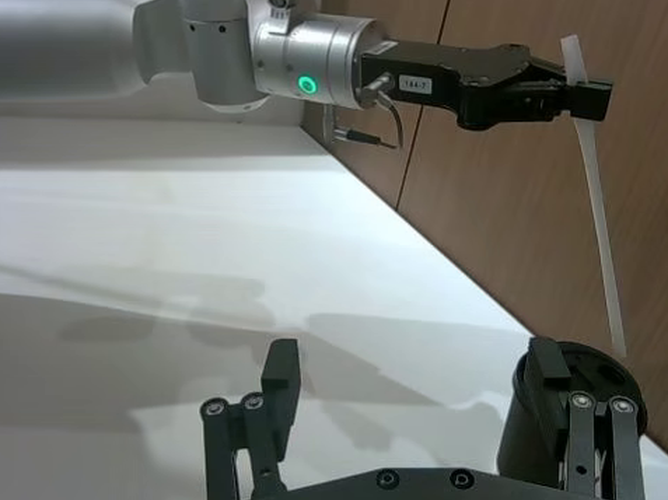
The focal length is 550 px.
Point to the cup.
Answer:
[532, 429]

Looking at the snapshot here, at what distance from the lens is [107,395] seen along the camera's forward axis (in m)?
0.429

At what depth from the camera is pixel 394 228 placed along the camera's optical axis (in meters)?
0.757

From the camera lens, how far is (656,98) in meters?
0.440

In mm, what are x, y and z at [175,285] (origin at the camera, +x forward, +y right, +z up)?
(563, -156, -34)

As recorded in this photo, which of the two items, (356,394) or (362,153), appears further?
(362,153)

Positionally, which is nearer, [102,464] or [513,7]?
[102,464]

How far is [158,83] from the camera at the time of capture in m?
0.935

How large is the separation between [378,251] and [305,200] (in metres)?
0.151

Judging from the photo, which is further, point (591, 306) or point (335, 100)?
point (591, 306)

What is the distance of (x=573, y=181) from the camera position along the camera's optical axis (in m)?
0.526

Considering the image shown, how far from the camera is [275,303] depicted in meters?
0.561

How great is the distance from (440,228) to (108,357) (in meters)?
0.433

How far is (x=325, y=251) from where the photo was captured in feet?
2.199

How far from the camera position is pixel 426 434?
43.7 centimetres

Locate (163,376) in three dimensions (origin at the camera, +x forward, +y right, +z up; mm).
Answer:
(452, -135, -100)

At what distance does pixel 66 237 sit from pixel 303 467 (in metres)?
0.377

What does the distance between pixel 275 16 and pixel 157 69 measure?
0.098m
